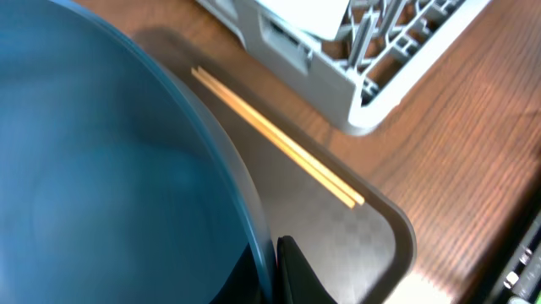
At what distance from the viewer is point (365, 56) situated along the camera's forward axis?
0.31 metres

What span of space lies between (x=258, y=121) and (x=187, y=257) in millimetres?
198

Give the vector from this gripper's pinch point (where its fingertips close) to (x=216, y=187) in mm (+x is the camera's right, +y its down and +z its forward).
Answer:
(-22, -19, 18)

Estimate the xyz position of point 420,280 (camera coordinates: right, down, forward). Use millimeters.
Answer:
(142, 123, 261)

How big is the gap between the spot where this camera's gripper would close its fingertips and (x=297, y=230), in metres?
0.19

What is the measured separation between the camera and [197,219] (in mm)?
124

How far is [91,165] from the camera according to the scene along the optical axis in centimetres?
14.0

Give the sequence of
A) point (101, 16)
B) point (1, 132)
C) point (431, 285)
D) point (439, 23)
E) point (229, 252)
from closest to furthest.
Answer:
point (229, 252)
point (1, 132)
point (431, 285)
point (439, 23)
point (101, 16)

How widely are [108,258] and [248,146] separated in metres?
0.18

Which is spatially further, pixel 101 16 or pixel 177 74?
pixel 101 16

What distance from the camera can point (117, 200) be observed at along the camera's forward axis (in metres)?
0.14

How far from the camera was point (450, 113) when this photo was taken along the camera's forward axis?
0.29 m

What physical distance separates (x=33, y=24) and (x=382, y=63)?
29.7 cm

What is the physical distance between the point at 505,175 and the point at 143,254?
331 mm

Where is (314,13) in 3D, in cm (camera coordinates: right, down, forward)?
(3.4, -11.3, 22.3)

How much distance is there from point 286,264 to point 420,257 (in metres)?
0.25

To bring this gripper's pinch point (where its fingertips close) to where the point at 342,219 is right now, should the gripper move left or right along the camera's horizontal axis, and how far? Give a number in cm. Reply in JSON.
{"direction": "right", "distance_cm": 7.2}

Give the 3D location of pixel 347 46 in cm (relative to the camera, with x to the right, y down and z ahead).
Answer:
(8.6, -12.2, 31.6)

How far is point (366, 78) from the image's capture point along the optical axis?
0.30m

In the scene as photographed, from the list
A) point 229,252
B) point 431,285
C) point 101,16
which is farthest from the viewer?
point 101,16

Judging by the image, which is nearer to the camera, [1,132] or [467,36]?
[1,132]

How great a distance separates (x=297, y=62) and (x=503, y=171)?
23.5 centimetres

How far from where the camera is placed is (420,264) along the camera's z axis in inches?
10.39

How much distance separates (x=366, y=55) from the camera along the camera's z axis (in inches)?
12.32

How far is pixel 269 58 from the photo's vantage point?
296mm

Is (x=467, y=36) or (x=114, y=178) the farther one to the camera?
(x=467, y=36)

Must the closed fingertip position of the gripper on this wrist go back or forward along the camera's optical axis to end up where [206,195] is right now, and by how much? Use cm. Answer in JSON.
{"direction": "forward", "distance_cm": 2.4}
